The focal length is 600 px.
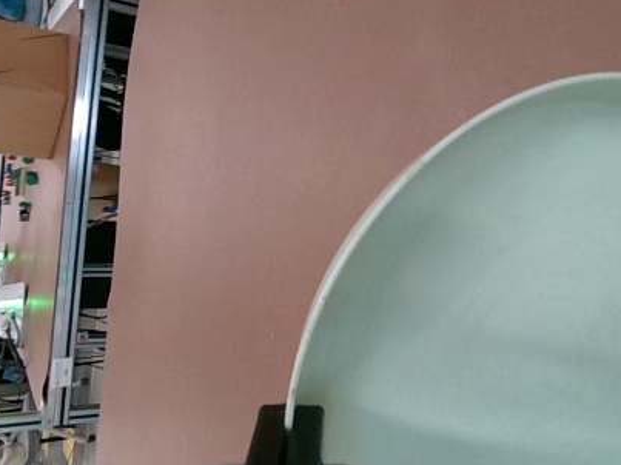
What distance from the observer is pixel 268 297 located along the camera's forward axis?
0.535 meters

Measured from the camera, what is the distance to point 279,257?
519mm

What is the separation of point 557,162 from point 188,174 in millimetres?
620

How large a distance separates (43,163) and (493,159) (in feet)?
6.799

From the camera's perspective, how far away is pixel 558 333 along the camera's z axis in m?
0.174

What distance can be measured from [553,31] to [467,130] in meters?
0.182

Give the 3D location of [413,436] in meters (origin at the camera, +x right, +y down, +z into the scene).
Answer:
(0.029, 0.058, 0.170)

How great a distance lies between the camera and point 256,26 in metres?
0.590

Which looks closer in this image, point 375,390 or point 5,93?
point 375,390

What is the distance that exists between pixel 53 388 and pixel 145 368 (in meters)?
0.964

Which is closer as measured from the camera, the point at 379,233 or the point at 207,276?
the point at 379,233

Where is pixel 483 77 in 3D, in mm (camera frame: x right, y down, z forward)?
(96, -86, 326)

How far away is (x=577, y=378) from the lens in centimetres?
18.0

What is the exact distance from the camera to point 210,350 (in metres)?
0.643

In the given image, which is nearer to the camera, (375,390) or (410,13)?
(375,390)

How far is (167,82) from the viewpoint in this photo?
2.753ft

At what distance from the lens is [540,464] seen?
0.187 m
